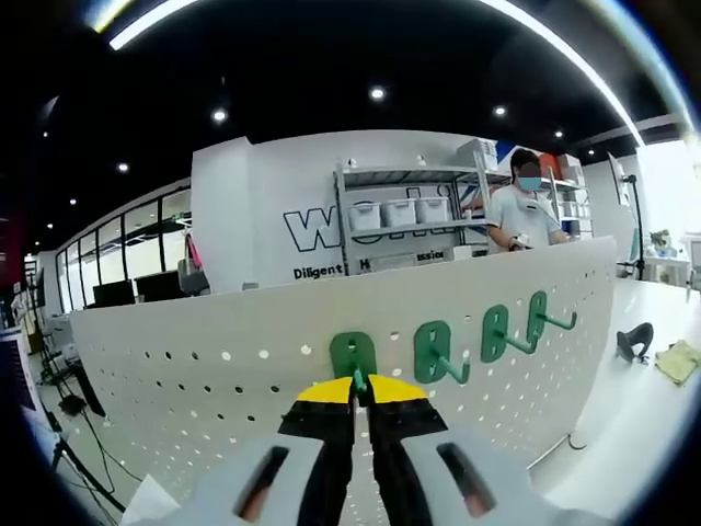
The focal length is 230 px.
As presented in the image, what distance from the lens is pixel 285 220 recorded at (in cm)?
242.6

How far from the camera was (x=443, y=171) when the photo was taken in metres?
2.162

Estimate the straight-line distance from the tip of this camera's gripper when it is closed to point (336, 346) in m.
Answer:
0.010

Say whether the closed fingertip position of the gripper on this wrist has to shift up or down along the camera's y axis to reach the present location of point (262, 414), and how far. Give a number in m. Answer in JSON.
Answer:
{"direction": "down", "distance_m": 0.049}

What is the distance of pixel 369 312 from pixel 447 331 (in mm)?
53

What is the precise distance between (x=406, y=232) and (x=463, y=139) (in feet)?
5.688

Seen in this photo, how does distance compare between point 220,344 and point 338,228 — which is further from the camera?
point 338,228

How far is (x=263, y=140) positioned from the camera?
2.337 metres

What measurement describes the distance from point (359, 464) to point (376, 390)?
12.2 cm

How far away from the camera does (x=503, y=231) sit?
1.277 m

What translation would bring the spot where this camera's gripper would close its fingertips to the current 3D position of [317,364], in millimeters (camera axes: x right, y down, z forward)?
(-20, 6, 3)

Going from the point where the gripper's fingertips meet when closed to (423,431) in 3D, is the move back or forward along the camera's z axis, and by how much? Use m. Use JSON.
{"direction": "back", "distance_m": 0.069}

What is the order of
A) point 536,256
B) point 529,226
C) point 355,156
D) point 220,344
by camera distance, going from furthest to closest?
point 355,156, point 529,226, point 536,256, point 220,344

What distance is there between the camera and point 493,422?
15.4 cm

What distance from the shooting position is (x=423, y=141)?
2599 millimetres

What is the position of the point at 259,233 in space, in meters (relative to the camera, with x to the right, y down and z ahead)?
(-1.064, -0.379, 2.377)

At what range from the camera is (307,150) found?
240.0 centimetres

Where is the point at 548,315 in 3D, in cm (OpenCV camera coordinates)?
(17.0, 4.1, 14.9)

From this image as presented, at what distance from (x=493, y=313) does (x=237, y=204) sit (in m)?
2.522

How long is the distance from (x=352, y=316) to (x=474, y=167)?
9.264ft

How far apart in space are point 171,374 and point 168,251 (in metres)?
3.672

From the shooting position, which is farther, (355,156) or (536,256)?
(355,156)

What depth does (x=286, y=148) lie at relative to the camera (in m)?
2.367

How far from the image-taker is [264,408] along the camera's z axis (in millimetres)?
126

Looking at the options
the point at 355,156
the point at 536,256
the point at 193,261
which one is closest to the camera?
the point at 536,256

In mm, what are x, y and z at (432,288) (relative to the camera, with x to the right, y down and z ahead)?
(45, 12, 131)

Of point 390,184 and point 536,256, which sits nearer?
point 536,256
